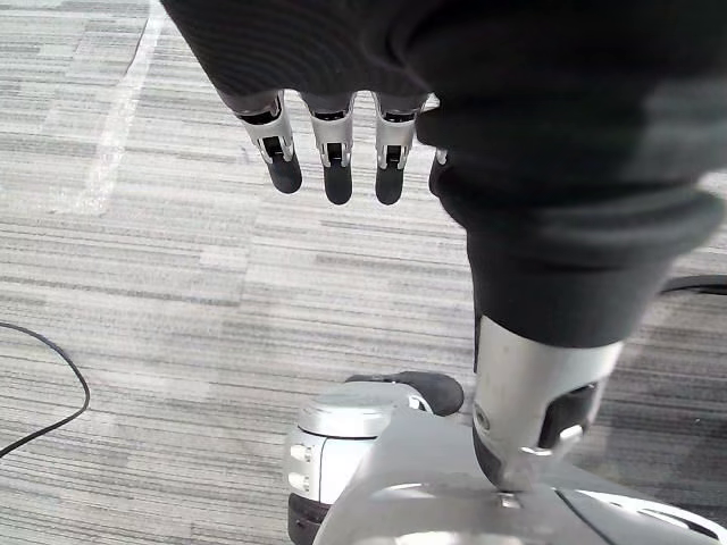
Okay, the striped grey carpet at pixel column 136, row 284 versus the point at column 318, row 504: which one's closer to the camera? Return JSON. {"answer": "point at column 318, row 504"}
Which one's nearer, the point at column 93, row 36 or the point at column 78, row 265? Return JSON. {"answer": "point at column 78, row 265"}
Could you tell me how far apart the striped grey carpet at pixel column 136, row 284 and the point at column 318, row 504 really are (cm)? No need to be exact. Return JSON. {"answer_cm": 55}
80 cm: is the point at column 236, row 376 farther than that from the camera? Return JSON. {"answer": false}
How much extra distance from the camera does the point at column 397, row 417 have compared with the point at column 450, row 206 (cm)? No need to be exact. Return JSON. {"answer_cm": 16}
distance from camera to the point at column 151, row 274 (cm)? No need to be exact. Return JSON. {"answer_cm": 60}
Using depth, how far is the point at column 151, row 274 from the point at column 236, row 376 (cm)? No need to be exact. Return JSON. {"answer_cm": 24}
